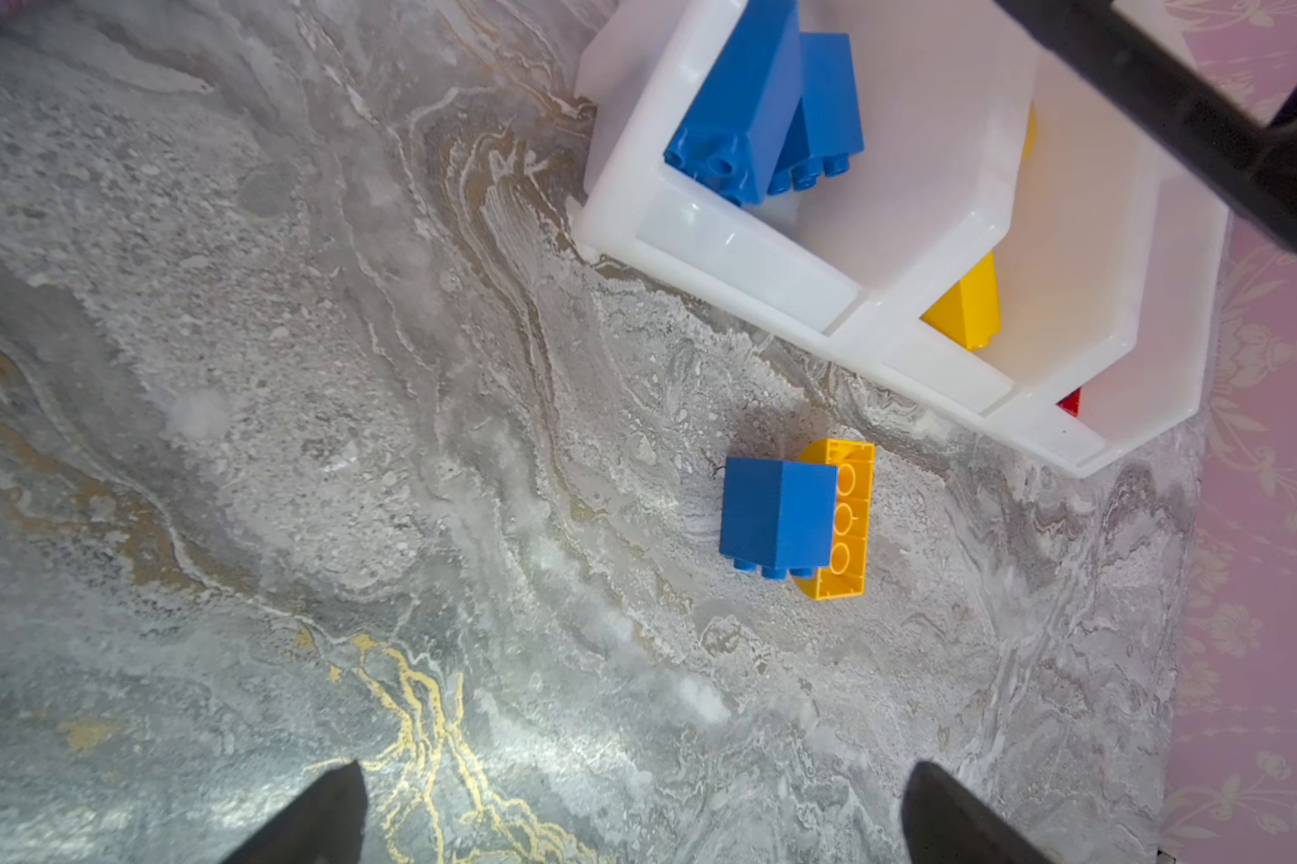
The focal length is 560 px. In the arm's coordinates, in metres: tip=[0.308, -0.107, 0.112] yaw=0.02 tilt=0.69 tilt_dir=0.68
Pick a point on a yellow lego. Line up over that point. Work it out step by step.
Yellow lego: pixel (841, 579)
Going straight down, the gripper lands at: (465, 626)
Error right in the picture ≈ 0.159 m
Error up in the picture ≈ -0.003 m
Picture right, in the arm's axes = (cos(yaw), sin(yaw)) = (cos(0.02), sin(0.02)) = (1.000, 0.020)
Picture up, in the arm's axes = (-sin(yaw), cos(yaw)) = (-0.020, 1.000)
Move = error right × picture right + error up × picture up = 0.159 × (1.000, 0.020) + (-0.003) × (-0.020, 1.000) = (0.159, 0.000) m
New position = tip + move = (0.308, -0.107) + (0.159, 0.000) = (0.467, -0.107) m
Length of the move = √(0.159² + 0.000²) = 0.159 m
Already lined up (within 0.02 m)? 0.159 ≥ 0.02, so no
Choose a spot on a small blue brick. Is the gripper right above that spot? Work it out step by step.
Small blue brick: pixel (824, 138)
Going straight down, the gripper lands at: (465, 626)
Error right in the picture ≈ 0.121 m
Error up in the picture ≈ 0.156 m
Picture right, in the arm's axes = (cos(yaw), sin(yaw)) = (cos(0.02), sin(0.02)) = (1.000, 0.020)
Picture up, in the arm's axes = (-sin(yaw), cos(yaw)) = (-0.020, 1.000)
Move = error right × picture right + error up × picture up = 0.121 × (1.000, 0.020) + 0.156 × (-0.020, 1.000) = (0.118, 0.158) m
New position = tip + move = (0.308, -0.107) + (0.118, 0.158) = (0.426, 0.051) m
Length of the move = √(0.118² + 0.158²) = 0.197 m
Lined up (within 0.02 m)? 0.197 ≥ 0.02, so no
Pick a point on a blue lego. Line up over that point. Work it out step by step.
Blue lego: pixel (780, 496)
Going straight down, the gripper lands at: (465, 626)
Error right in the picture ≈ 0.109 m
Error up in the picture ≈ 0.036 m
Picture right, in the arm's axes = (cos(yaw), sin(yaw)) = (cos(0.02), sin(0.02)) = (1.000, 0.020)
Picture up, in the arm's axes = (-sin(yaw), cos(yaw)) = (-0.020, 1.000)
Move = error right × picture right + error up × picture up = 0.109 × (1.000, 0.020) + 0.036 × (-0.020, 1.000) = (0.108, 0.038) m
New position = tip + move = (0.308, -0.107) + (0.108, 0.038) = (0.416, -0.069) m
Length of the move = √(0.108² + 0.038²) = 0.114 m
Already lined up (within 0.02 m)? 0.114 ≥ 0.02, so no
